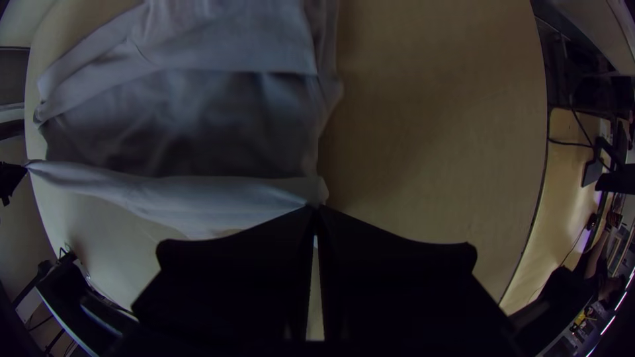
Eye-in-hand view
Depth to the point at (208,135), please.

approximately 176 mm

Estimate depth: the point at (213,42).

approximately 148 mm

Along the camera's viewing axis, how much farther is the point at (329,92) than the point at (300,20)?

approximately 28 mm

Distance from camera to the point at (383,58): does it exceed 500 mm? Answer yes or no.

no

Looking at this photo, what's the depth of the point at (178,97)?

approximately 166 mm

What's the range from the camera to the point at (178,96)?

approximately 166 mm

